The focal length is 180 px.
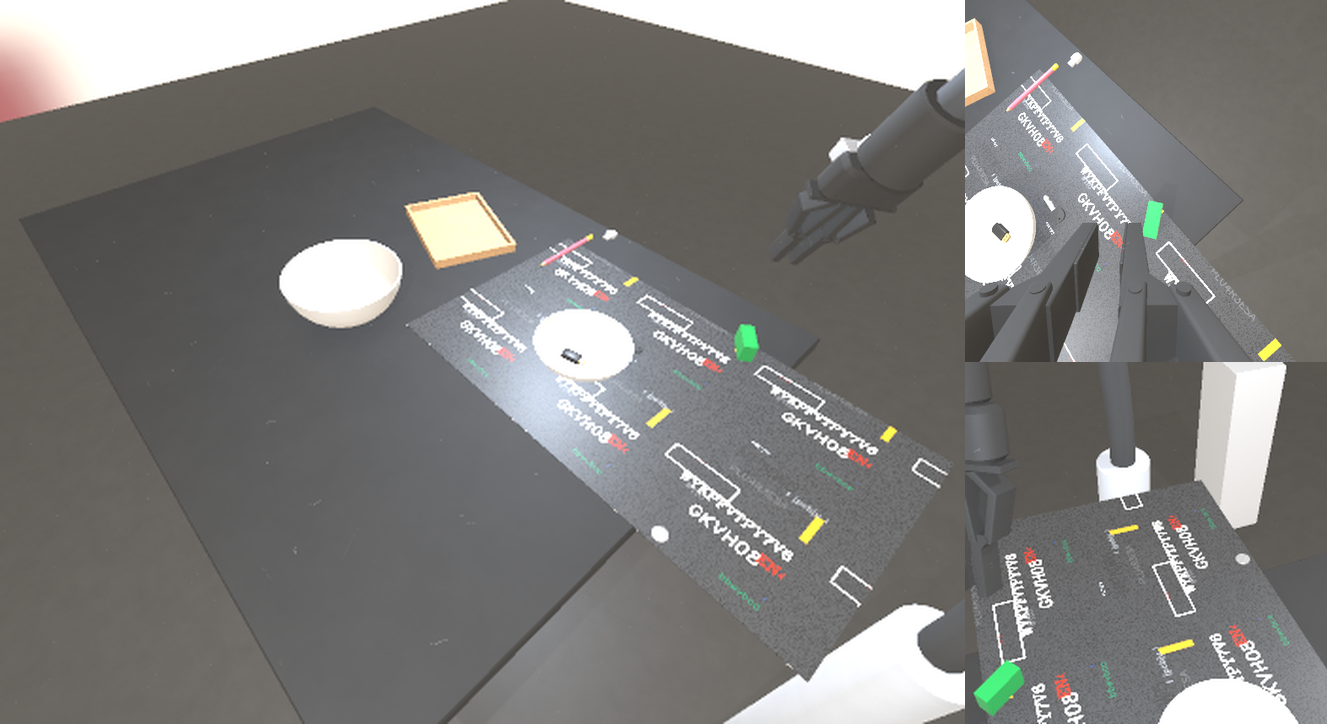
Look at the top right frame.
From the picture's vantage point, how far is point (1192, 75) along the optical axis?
1276mm

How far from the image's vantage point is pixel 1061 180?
322 millimetres

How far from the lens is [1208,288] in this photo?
0.267 m

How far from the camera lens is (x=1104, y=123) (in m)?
0.331

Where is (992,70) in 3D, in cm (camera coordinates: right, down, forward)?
(-34.9, -25.2, 38.8)

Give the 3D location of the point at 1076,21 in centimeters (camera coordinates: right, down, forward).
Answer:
(-60.1, -138.4, 149.3)

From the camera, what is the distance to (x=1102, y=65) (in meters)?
1.387

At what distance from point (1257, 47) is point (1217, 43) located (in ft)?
0.862

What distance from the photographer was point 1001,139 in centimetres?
35.3

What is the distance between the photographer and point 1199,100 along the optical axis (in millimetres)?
1241

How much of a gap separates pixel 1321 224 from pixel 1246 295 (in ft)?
1.837

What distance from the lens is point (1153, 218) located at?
26.2 centimetres

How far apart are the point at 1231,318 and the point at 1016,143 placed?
1.517 ft

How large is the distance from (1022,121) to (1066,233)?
0.246 m

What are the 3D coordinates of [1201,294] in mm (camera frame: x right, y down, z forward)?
(78, 158, 267)

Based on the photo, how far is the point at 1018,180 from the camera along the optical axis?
0.333 m

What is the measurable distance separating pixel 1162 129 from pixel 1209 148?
0.951 meters
